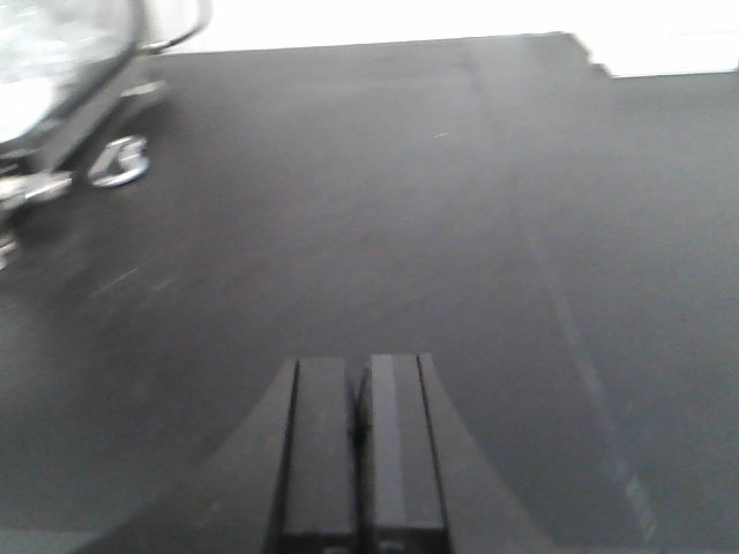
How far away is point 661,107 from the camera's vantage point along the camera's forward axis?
0.564 m

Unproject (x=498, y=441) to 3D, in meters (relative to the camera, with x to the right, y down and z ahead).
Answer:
(0.066, 0.089, 0.266)

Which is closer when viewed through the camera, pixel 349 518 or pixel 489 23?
pixel 349 518

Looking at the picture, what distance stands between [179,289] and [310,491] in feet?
1.037

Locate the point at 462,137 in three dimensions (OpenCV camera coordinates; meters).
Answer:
(0.101, -0.107, 0.542)

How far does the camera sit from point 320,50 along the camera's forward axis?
0.809 m

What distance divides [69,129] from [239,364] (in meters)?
0.296

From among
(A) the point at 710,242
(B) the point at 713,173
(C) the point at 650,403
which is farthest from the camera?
(B) the point at 713,173

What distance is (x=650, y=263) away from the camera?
367 mm

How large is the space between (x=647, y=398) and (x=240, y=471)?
0.850ft

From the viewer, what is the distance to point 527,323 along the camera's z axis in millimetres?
329

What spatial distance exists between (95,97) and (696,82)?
0.615 meters

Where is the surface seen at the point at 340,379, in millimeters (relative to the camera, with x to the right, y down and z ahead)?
(-3, 23, 103)

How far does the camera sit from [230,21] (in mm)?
821

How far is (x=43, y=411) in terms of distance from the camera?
0.301m

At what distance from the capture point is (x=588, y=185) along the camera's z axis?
17.82 inches

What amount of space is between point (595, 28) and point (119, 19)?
1.861 ft

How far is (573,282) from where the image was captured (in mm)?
356

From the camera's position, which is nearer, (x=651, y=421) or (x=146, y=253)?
(x=651, y=421)

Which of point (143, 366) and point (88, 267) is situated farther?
point (88, 267)

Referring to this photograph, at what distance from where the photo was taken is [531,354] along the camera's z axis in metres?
0.309

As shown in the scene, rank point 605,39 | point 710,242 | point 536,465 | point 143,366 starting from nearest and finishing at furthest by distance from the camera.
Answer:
point 536,465
point 143,366
point 710,242
point 605,39

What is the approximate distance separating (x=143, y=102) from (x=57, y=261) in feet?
1.063
